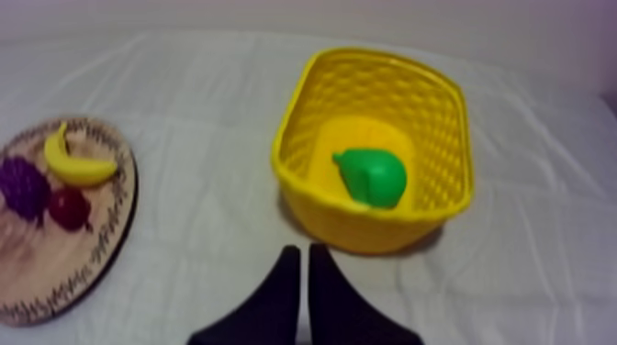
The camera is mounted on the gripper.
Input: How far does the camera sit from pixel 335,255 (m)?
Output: 0.358 metres.
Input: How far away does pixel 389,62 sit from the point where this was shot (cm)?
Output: 39.9 centimetres.
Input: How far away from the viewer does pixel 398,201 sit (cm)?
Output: 38.5 centimetres.
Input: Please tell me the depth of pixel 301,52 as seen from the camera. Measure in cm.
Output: 54.9 centimetres.
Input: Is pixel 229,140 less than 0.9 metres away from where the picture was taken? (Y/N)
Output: Y.
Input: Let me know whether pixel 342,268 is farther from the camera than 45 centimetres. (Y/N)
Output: N.
